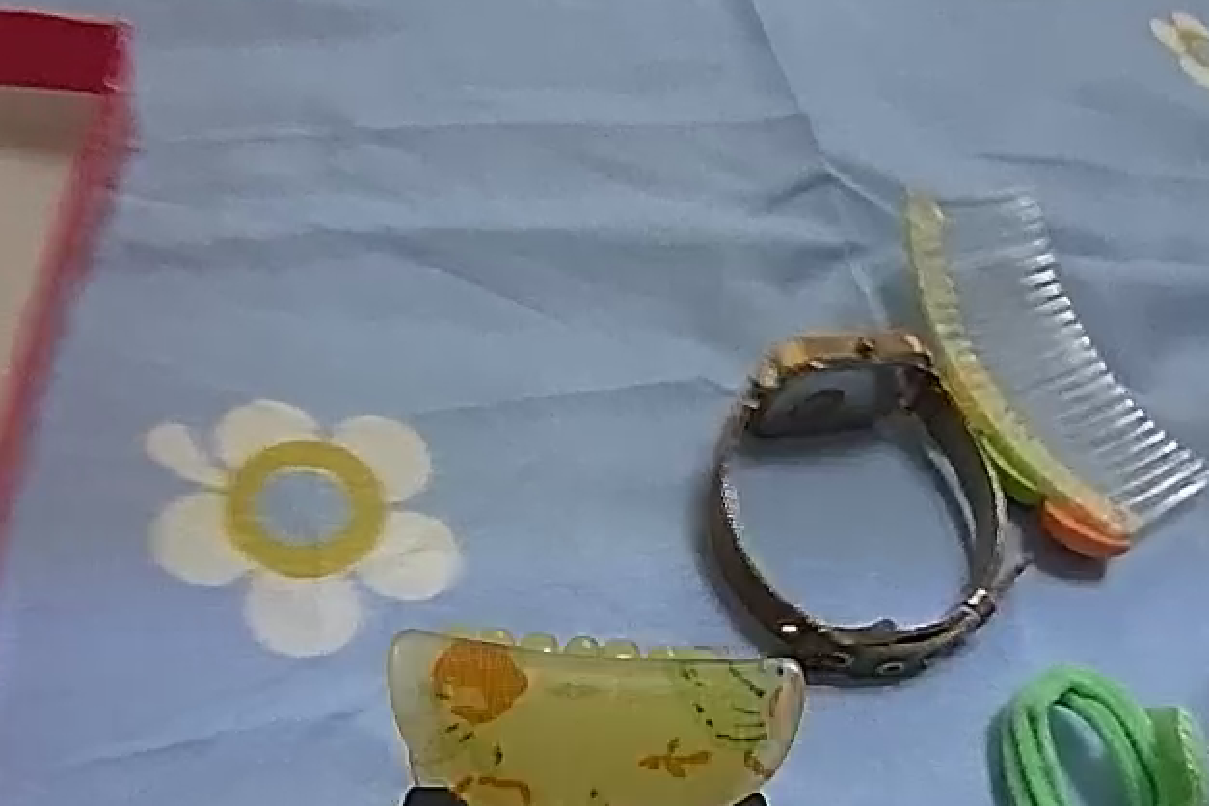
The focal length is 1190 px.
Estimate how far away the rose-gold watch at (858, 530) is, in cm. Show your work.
True size ≈ 5.9 cm
Edges: (767, 358), (928, 661)
Apparent size = √((928 - 767)² + (661 - 358)²) = 343 px
Depth = focal length × true size / apparent size = 1190 × 5.9 / 343 = 20.5 cm
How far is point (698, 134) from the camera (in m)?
0.248
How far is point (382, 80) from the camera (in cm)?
23.5
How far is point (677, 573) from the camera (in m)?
0.193
